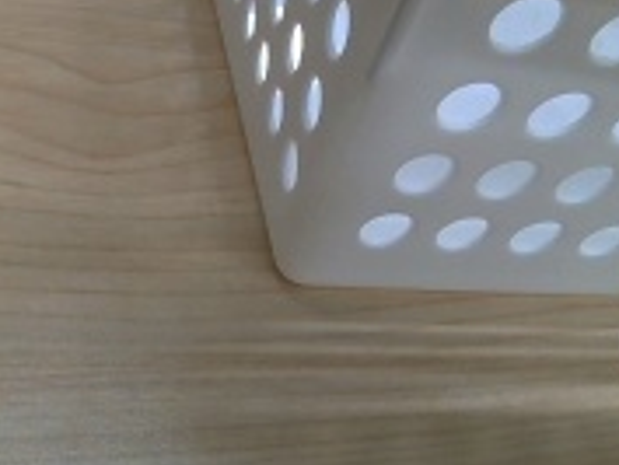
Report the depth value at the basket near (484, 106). 11.5cm.
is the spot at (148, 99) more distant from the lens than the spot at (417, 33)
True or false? True.
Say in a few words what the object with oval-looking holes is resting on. a light wooden surface
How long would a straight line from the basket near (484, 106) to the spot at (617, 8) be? 2.4cm.
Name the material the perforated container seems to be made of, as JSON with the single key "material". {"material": "plastic"}
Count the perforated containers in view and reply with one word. One
